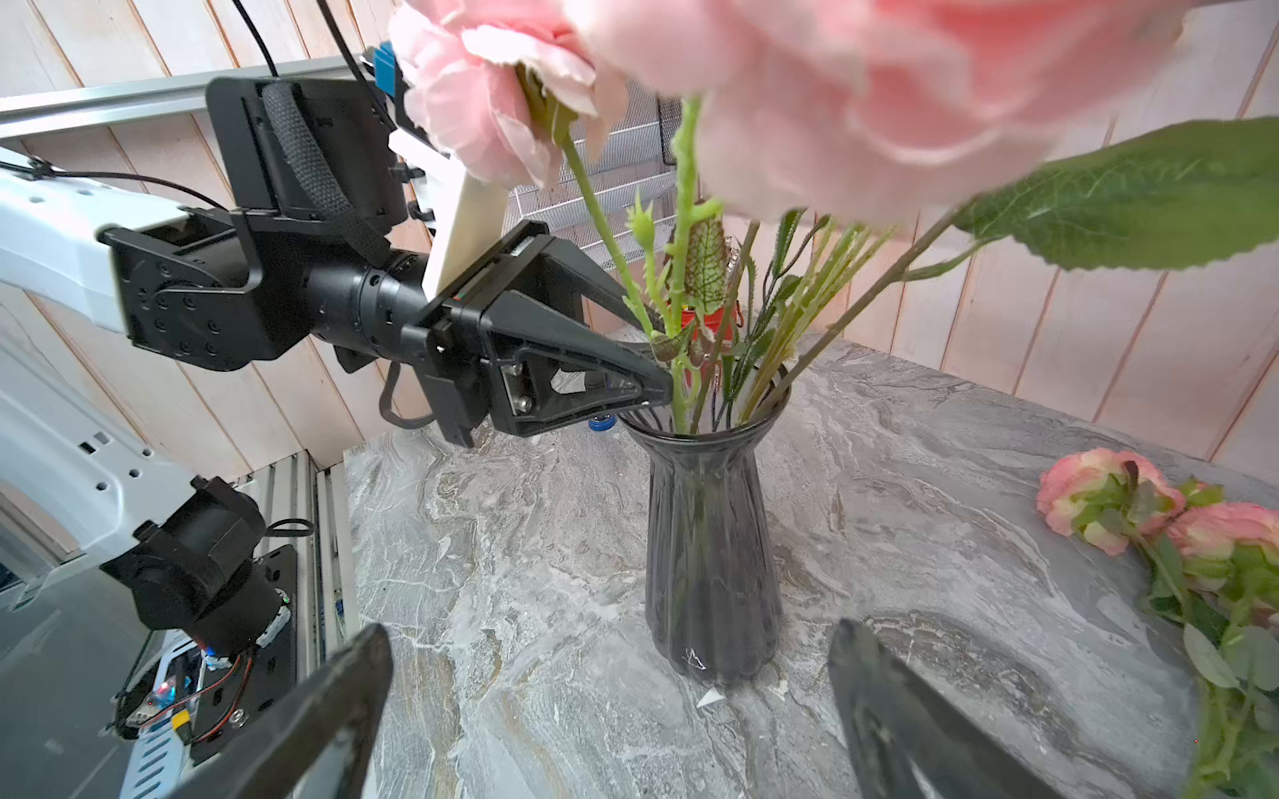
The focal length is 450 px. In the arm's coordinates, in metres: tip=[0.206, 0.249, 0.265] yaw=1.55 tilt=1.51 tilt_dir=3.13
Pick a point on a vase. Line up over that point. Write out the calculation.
Vase: pixel (714, 554)
Spot straight below the gripper: below the image
Gap right in the image: about 0.038 m
Gap up in the image: about 0.135 m
Image right, in the arm's axes = (cos(yaw), sin(yaw)) = (cos(1.55), sin(1.55)) = (0.021, 1.000)
Image up, in the arm's axes = (-sin(yaw), cos(yaw)) = (-1.000, 0.021)
Move = gap right * image right + gap up * image up = 0.038 * (0.021, 1.000) + 0.135 * (-1.000, 0.021) = (-0.134, 0.041) m
New position = tip + move = (0.206, 0.249) + (-0.134, 0.041) = (0.072, 0.290) m
Distance to move = sqrt((-0.134)^2 + 0.041^2) = 0.140 m
Lined up to begin with (within 0.02 m)? 0.140 >= 0.02, so no
